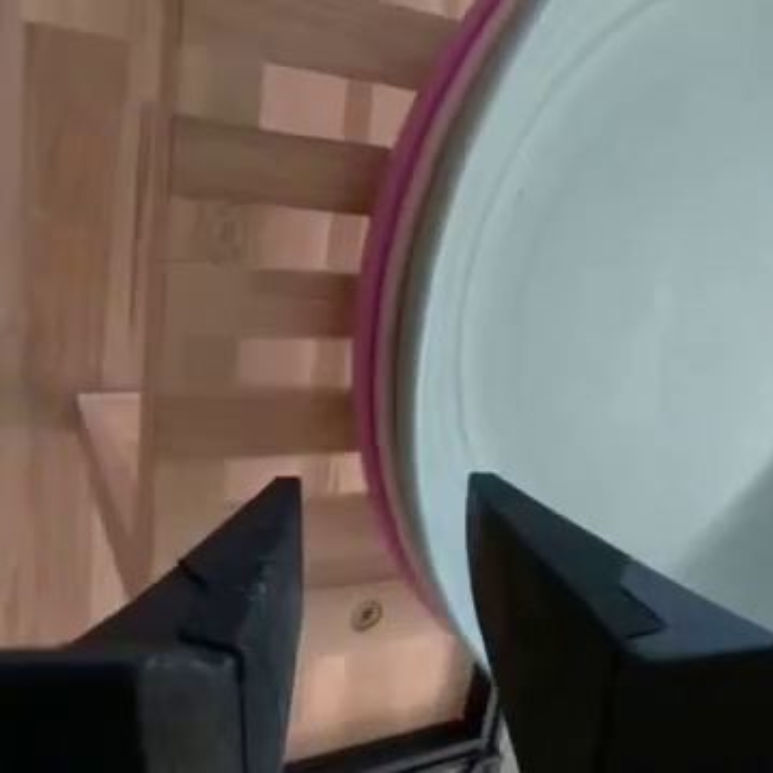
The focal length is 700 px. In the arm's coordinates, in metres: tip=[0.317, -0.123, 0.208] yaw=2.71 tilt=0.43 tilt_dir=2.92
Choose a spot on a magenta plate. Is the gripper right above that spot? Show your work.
Magenta plate: pixel (395, 278)
Where the gripper would land: (276, 415)
Offset right in the picture ~ 0.009 m
Offset up in the picture ~ 0.033 m
Picture right, in the arm's axes = (cos(yaw), sin(yaw)) = (cos(2.71), sin(2.71)) = (-0.908, 0.418)
Picture up, in the arm's axes = (-sin(yaw), cos(yaw)) = (-0.418, -0.908)
Move = offset right * picture right + offset up * picture up = 0.009 * (-0.908, 0.418) + 0.033 * (-0.418, -0.908) = (-0.022, -0.026) m
Target = tip + move = (0.317, -0.123) + (-0.022, -0.026) = (0.295, -0.149) m
Distance to move = sqrt((-0.022)**2 + (-0.026)**2) = 0.034 m
Lined up (within 0.02 m)? 0.034 >= 0.02, so no
